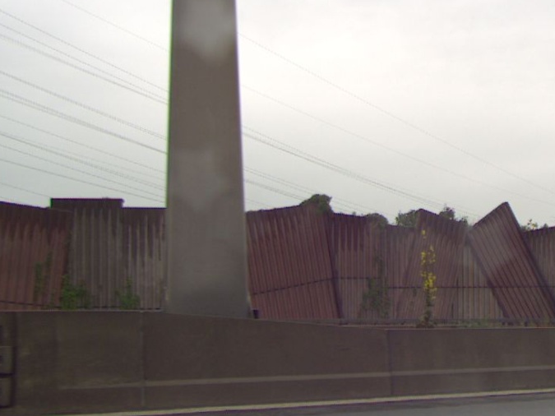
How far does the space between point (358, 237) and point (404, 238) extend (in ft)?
7.45

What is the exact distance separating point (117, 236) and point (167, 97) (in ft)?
66.7

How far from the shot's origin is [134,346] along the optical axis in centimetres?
1033

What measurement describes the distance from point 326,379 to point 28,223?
21.8 m

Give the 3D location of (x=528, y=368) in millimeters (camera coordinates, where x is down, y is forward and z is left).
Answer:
(2452, 12416, -4007)

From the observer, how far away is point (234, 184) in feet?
40.5

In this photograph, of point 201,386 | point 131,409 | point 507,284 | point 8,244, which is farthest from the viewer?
point 507,284

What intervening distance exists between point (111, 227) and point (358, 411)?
78.0ft

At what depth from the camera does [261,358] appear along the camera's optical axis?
35.7ft

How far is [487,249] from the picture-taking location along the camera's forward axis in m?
37.4

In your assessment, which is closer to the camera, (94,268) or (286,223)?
(94,268)

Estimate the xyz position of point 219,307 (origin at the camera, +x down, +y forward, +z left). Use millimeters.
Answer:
(1413, 12147, 831)

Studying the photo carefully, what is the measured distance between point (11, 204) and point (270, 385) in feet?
72.0

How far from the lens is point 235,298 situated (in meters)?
12.3

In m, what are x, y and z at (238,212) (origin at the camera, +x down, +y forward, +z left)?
(0.07, 12.53, 0.55)

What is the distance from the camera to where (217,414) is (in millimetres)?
9032

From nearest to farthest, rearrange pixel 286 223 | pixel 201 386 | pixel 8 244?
pixel 201 386 < pixel 8 244 < pixel 286 223

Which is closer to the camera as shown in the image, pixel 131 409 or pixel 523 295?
pixel 131 409

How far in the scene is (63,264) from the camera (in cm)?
3106

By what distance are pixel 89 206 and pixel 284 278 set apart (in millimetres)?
8016

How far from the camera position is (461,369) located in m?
11.9

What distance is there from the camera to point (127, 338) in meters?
10.4
